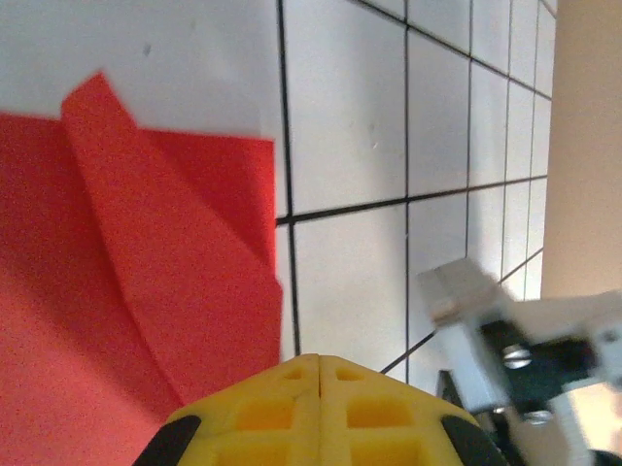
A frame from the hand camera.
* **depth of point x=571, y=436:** 11.1 centimeters
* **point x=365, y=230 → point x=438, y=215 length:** 9.1 centimeters
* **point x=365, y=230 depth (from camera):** 20.4 centimeters
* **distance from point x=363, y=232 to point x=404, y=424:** 14.1 centimeters
